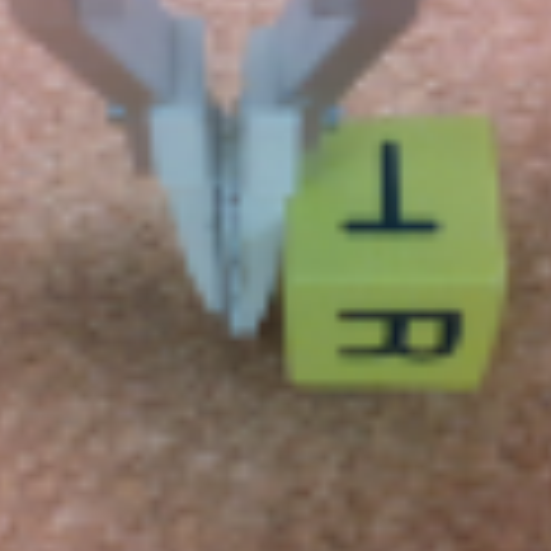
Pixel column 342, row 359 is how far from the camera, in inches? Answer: about 9.2 inches
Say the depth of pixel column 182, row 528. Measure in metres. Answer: about 0.157 metres
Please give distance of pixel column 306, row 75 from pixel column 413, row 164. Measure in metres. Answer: about 0.053 metres
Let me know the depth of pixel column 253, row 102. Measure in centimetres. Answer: about 20.0 centimetres
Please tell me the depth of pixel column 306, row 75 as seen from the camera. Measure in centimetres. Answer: about 19.0 centimetres
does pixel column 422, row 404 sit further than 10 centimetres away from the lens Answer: yes
